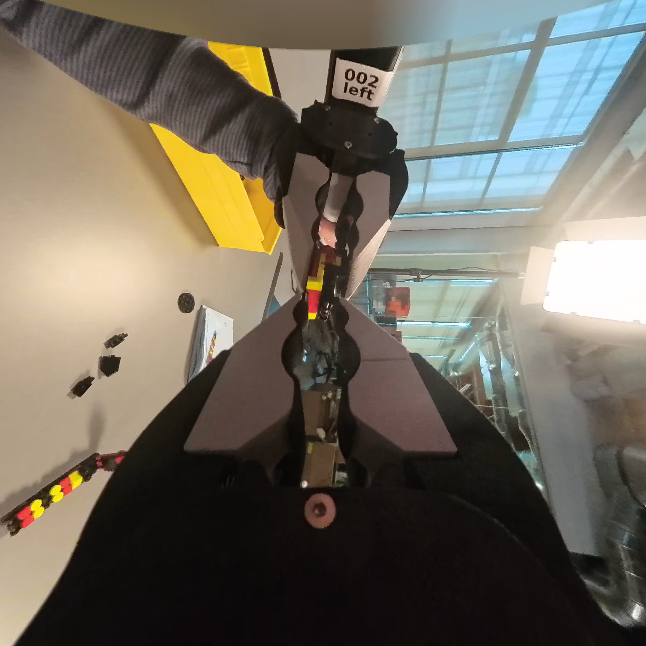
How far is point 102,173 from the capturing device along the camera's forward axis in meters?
0.294

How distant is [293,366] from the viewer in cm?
10.9

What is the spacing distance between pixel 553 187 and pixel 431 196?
1.248 meters

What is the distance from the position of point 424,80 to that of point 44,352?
313.1cm

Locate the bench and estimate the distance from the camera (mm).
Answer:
(87, 216), 281 mm

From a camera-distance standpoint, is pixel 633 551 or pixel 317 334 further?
pixel 317 334

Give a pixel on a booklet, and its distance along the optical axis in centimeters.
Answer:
[209, 335], 46.2 centimeters

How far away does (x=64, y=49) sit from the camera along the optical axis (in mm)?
198

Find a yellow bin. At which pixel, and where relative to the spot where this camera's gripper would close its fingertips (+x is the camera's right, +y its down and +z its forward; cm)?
[216, 195], offset (-15.9, -17.7, 25.4)

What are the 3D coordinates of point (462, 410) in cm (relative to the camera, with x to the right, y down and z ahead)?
(3.8, 2.4, 7.4)

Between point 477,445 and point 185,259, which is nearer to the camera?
point 477,445

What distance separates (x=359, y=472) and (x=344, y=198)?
2.963 meters

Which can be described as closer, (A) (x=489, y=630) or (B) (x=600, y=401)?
(A) (x=489, y=630)

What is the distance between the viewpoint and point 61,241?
0.851 feet

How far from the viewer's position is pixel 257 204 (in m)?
0.566

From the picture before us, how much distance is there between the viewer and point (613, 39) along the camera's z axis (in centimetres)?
196.3

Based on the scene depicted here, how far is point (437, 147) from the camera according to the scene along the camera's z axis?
2760mm

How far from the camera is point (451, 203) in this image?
3.317 m

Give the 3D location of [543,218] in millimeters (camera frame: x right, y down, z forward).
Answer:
(2629, -1241, 3230)

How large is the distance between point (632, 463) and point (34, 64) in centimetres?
329.8
